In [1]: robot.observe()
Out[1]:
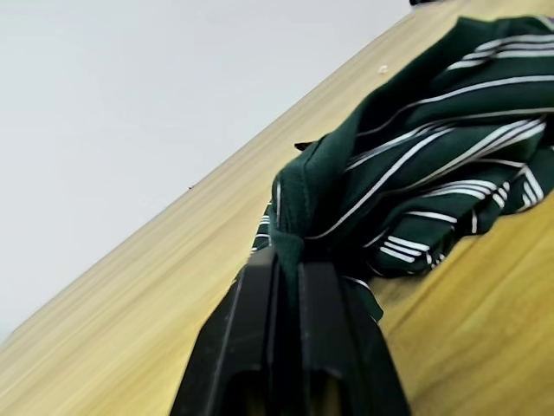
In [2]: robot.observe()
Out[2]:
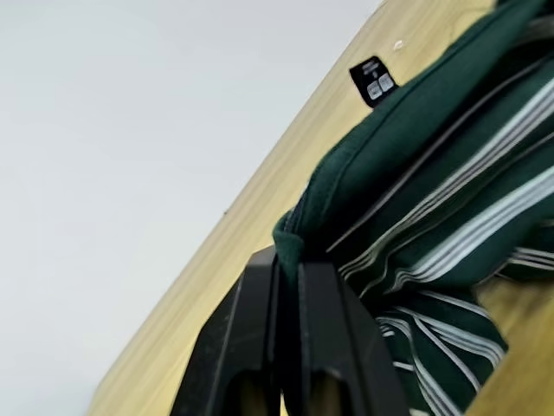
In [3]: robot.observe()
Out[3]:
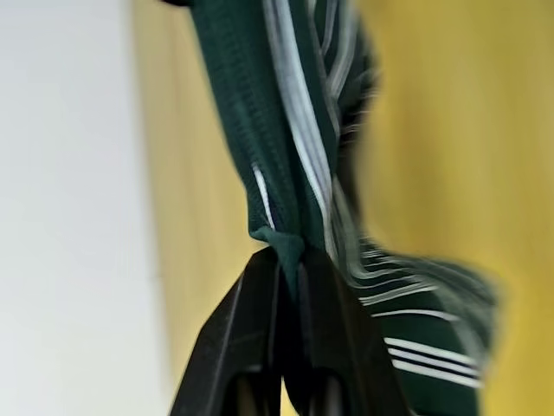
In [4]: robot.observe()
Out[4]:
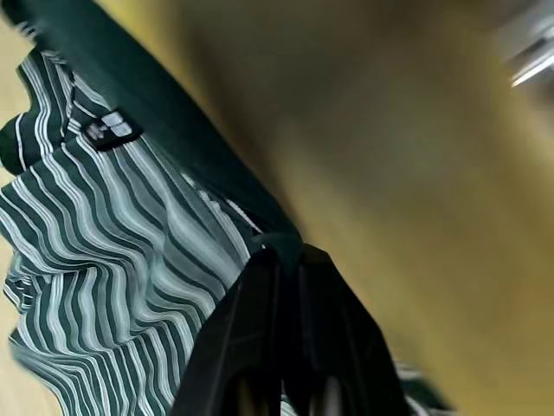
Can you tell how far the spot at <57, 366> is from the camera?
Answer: Around 22.7 cm
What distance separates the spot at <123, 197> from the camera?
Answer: Around 18.4 cm
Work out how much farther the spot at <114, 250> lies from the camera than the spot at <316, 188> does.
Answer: Around 4.8 cm
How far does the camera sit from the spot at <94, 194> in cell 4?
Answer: Around 19.2 cm
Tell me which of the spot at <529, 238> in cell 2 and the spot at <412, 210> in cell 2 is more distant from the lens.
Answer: The spot at <529, 238> in cell 2
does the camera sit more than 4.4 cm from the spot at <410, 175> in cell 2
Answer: Yep
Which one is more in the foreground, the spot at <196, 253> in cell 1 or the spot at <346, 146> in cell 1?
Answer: The spot at <346, 146> in cell 1
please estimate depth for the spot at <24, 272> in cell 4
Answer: Around 23.2 cm
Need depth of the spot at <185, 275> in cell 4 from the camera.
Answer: Around 16.6 cm
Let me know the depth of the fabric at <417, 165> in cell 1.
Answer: Around 11.0 cm
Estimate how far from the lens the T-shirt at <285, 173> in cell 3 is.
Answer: Around 8.7 cm
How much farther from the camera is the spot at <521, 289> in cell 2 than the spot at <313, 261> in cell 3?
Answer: 6.6 cm
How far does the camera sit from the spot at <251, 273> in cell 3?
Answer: Around 6.9 cm
